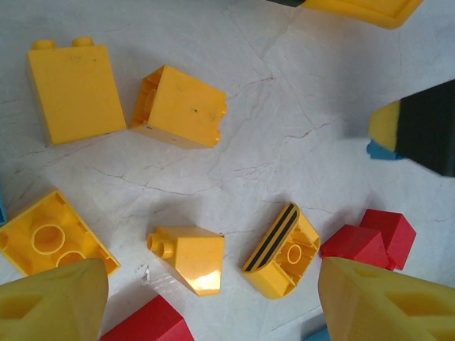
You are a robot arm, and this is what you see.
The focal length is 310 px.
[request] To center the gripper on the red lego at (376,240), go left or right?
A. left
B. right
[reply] B.
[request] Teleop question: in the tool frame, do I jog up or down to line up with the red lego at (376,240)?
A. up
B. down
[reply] B.
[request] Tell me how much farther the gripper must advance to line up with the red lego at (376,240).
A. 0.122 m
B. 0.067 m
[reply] A.
